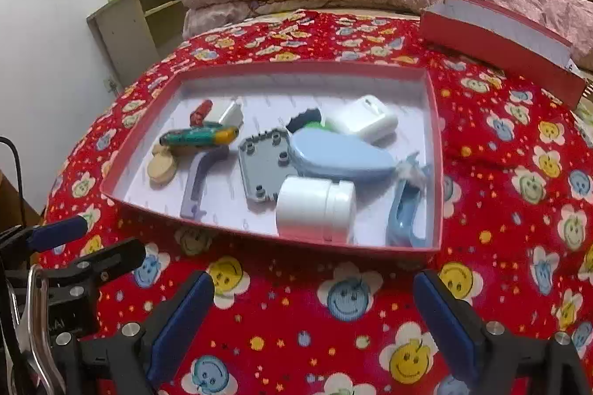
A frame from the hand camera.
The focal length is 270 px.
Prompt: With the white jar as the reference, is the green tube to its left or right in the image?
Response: left

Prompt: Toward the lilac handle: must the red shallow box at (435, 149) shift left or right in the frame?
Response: left

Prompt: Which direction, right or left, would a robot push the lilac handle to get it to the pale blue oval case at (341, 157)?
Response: right

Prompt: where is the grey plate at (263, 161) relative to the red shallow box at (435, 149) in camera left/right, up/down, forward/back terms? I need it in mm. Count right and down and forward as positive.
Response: (-129, +6, +32)

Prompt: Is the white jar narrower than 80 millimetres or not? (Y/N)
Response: Y

